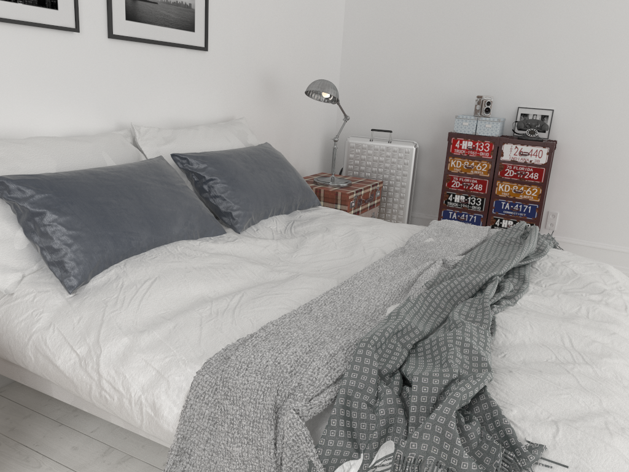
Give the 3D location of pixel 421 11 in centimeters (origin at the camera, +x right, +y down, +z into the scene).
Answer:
(85, -178, 432)

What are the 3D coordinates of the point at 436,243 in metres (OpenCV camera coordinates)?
(0.54, 0.03, 2.43)

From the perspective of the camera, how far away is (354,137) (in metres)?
4.47

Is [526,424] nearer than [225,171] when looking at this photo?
Yes

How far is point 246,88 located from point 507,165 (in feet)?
6.47

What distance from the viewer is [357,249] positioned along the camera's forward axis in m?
2.37

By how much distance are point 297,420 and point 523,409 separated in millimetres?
531

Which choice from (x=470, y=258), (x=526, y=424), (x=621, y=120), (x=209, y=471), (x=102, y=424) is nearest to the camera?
(x=526, y=424)

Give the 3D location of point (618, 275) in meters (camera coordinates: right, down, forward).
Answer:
(1.40, 0.18, 2.50)

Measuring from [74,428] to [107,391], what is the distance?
59 centimetres

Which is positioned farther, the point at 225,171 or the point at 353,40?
the point at 353,40

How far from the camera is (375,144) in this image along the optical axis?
14.5ft

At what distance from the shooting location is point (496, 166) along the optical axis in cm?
405

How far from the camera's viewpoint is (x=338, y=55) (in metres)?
4.66

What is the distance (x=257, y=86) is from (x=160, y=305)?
229cm

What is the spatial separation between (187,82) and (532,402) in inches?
96.2

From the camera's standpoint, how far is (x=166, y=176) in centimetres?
222

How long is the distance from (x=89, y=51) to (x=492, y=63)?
299 centimetres

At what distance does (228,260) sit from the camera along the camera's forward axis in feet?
6.77

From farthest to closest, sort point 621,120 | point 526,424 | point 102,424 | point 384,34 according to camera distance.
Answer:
point 384,34 > point 621,120 > point 102,424 > point 526,424

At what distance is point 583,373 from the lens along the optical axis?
1482mm

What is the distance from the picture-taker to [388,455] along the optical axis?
43.6 inches

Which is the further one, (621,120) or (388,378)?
(621,120)
